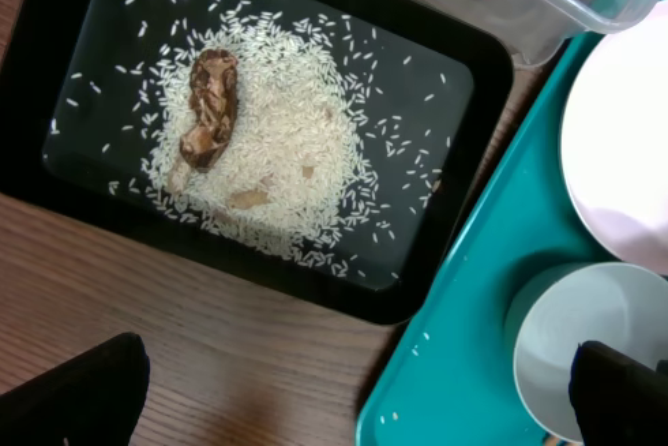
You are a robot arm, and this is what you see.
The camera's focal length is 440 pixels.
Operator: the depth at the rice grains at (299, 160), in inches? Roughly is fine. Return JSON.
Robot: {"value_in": 11}
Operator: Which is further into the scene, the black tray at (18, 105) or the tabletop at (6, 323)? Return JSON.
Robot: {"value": "tabletop"}
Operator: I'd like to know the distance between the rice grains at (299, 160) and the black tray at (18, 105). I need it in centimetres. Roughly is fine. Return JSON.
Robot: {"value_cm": 17}
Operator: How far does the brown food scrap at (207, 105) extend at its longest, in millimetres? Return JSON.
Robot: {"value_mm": 73}
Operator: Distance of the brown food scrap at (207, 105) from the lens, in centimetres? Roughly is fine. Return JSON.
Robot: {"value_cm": 26}
